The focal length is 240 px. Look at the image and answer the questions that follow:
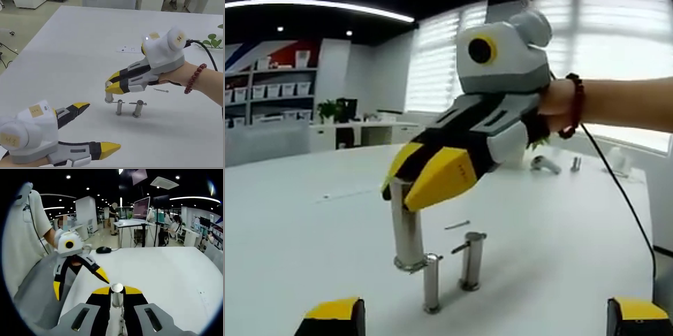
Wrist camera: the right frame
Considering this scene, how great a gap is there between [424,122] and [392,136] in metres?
0.856

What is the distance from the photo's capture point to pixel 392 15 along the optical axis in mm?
3617

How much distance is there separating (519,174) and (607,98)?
2.034 feet

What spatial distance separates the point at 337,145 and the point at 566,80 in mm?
3903

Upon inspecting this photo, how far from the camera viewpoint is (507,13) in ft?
8.897

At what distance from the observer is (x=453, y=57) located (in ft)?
11.537

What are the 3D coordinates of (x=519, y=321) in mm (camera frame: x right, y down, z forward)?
(65, 149, 195)

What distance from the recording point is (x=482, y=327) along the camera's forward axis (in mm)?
190

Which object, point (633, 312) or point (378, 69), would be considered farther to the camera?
point (378, 69)

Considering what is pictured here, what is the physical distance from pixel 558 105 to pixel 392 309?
25.6cm

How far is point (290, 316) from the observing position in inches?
6.65

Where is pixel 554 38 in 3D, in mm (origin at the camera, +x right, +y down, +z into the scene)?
(1145, -1536, 2334)

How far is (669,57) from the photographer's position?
1.436 m

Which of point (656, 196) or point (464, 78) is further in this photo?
point (656, 196)

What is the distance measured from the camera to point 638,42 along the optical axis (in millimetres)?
1649

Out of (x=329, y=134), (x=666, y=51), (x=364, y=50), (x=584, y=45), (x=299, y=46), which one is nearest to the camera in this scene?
(x=666, y=51)

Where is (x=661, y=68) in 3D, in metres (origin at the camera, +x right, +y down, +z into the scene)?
(1.959, -1.056, 1.518)

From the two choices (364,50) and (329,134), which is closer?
(329,134)

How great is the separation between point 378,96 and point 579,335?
18.176 feet

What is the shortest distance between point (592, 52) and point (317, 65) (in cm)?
510.7

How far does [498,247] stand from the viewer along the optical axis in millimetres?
337

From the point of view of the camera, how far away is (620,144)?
1917 mm

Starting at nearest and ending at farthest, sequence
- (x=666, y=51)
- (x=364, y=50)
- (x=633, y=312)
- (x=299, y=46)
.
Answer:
(x=633, y=312) < (x=666, y=51) < (x=299, y=46) < (x=364, y=50)
